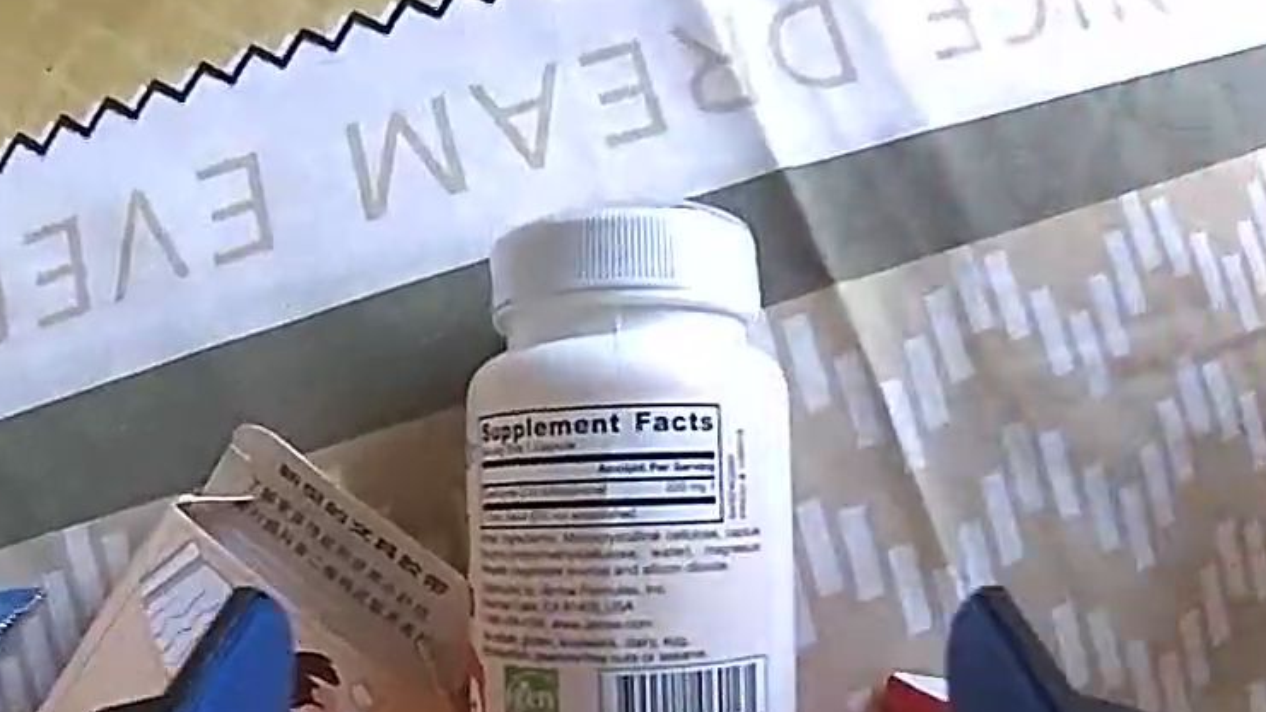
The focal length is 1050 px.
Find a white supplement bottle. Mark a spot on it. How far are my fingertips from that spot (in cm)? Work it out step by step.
Where the fingertips would meet: pixel (617, 613), depth ~ 13.1 cm
White supplement bottle: pixel (626, 519), depth ~ 12.9 cm
Forward = object depth - fingertip depth = 12.9 - 13.1 = -0.2 cm
Right of the fingertips ~ 0.1 cm
Down from the fingertips ~ -1.2 cm
Total distance = sqrt(forward**2 + right**2 + down**2) = sqrt((-0.2)**2 + 0.1**2 + (-1.2)**2) = 1.2 cm
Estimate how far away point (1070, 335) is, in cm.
18.4
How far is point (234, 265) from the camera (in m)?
0.174
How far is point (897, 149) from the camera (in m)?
0.187
